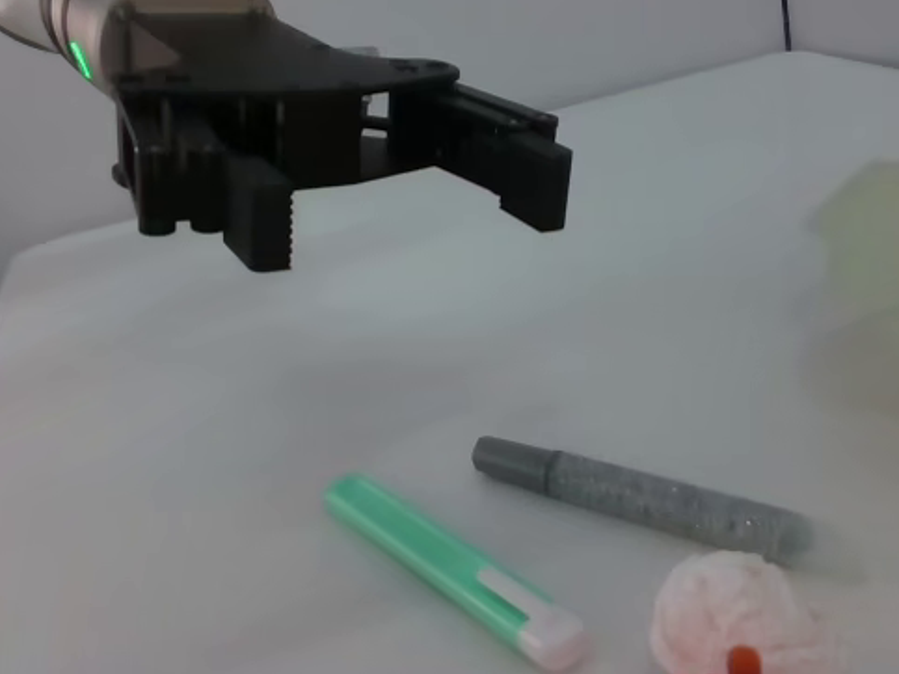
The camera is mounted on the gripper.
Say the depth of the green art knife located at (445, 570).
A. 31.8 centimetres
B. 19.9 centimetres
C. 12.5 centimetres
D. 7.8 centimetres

A

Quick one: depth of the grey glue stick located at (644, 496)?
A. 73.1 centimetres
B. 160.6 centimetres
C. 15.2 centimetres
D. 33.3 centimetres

D

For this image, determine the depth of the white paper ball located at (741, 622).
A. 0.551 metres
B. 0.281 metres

B

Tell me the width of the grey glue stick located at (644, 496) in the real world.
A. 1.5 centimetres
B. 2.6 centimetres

A

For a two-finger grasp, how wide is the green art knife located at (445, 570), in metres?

0.015 metres.

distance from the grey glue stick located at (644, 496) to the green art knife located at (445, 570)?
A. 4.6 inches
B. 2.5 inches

B

